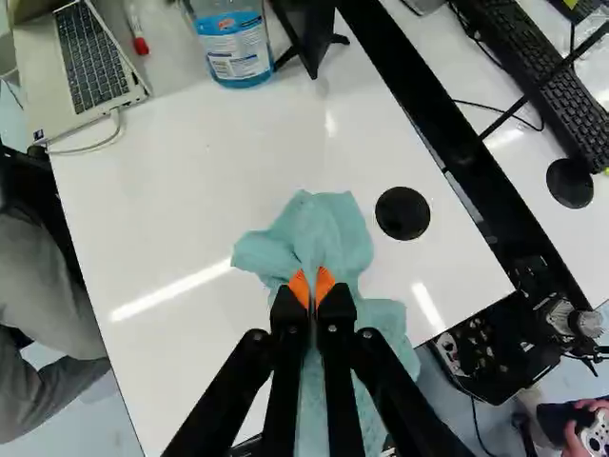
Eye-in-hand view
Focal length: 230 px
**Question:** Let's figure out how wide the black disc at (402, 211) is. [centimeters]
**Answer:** 8.8 cm

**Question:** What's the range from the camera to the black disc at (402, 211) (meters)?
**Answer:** 0.369 m

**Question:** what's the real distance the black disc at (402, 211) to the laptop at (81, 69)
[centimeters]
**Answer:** 62.8 cm

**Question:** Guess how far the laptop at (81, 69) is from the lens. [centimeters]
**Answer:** 39.6 cm

